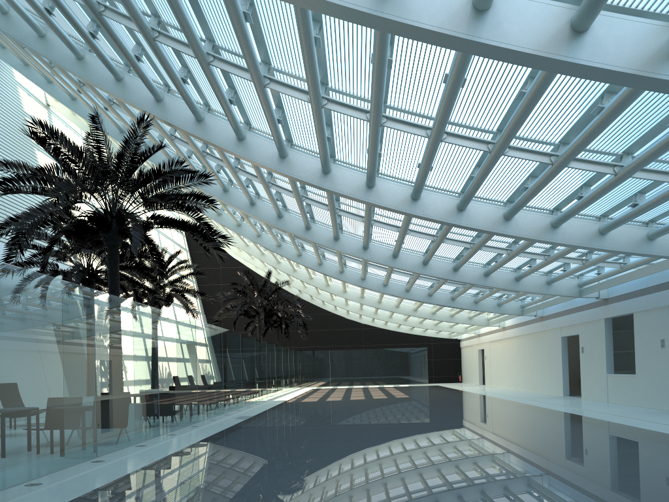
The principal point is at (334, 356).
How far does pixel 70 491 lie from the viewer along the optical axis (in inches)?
256

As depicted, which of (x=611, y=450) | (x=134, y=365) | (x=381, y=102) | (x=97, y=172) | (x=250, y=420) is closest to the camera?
(x=381, y=102)

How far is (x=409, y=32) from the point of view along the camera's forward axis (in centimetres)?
563

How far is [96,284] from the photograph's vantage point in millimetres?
18396

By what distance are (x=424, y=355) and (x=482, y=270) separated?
931 inches

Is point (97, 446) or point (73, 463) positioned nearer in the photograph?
point (73, 463)

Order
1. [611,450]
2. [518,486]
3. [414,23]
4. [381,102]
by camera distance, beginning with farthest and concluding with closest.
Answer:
1. [611,450]
2. [381,102]
3. [518,486]
4. [414,23]

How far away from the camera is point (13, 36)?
39.5 ft

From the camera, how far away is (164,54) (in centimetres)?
942

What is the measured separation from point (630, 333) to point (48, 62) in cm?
1935

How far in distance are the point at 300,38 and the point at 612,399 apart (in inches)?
577

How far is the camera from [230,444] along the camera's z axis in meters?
10.4

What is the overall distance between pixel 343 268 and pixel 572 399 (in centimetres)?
1024

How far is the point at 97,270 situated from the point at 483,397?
1536cm

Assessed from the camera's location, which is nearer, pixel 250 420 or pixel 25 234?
pixel 25 234

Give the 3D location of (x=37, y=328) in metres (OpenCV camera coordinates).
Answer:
(-3.83, -0.37, 7.35)

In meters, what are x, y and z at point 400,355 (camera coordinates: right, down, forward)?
(4.74, -0.13, 41.10)

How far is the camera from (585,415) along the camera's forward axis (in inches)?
556

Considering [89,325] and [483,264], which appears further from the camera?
[483,264]

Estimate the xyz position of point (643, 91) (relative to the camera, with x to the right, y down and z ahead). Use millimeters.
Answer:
(3374, -2898, 6226)

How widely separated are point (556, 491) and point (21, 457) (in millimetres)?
6197

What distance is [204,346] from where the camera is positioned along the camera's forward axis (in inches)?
609

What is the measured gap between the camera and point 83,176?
11395mm
